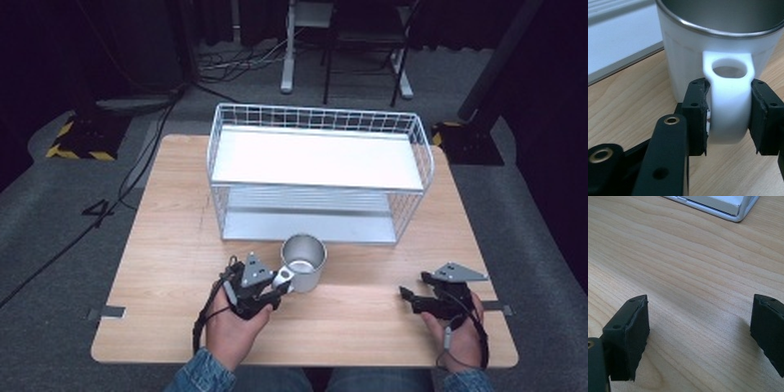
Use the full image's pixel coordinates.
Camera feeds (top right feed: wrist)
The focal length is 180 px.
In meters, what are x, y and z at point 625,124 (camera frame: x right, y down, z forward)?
(-0.055, 0.024, 0.174)

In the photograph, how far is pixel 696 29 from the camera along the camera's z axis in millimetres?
90

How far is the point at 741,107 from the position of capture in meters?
0.087

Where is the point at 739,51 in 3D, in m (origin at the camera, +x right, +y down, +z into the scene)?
(0.030, -0.026, 0.096)

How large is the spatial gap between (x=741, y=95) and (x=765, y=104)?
1.5 centimetres

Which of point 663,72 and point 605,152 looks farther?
point 663,72

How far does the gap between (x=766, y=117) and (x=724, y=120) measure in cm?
2.2

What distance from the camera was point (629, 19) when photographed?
0.237 metres

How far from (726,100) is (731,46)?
31mm

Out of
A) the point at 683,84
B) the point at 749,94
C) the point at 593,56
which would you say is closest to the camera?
the point at 749,94

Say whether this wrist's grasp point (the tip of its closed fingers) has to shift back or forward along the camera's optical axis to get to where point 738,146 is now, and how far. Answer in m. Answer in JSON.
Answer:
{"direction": "forward", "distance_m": 0.051}

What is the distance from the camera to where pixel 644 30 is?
0.741 feet

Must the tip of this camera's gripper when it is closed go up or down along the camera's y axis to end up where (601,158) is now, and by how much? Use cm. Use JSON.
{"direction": "down", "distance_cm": 2.4}

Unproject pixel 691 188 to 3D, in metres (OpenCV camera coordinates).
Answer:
(0.005, 0.071, 0.140)

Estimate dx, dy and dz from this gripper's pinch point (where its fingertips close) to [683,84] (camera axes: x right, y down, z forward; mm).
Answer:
(-23, -6, 34)

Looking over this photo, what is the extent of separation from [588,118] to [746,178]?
0.151 m

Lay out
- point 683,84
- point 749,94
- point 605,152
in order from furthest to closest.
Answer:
point 683,84 → point 749,94 → point 605,152

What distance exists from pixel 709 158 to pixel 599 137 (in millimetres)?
97

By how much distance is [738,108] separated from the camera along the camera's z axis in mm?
87

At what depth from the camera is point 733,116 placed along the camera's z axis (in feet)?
0.287

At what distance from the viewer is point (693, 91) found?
0.089 meters

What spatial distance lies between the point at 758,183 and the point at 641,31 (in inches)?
8.16

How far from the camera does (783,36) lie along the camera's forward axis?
0.802 ft

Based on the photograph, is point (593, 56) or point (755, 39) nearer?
point (755, 39)

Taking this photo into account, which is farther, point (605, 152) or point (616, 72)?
point (616, 72)

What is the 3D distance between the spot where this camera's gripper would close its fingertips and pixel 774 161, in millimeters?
93

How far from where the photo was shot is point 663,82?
0.650 ft
